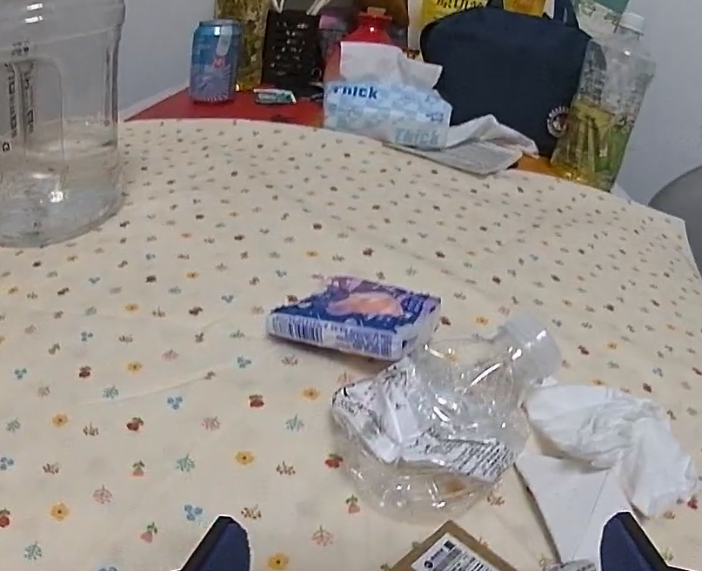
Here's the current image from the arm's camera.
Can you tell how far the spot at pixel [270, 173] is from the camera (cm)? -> It's roughly 48.0 cm from the lens.
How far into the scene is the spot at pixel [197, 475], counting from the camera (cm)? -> Roughly 20.0 cm.
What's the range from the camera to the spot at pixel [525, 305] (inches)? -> Somewhere near 13.4 in.
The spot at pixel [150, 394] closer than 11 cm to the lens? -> No.
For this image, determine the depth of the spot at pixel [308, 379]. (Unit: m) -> Around 0.255 m.
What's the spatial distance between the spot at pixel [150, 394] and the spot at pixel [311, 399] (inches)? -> I get 3.0 in.
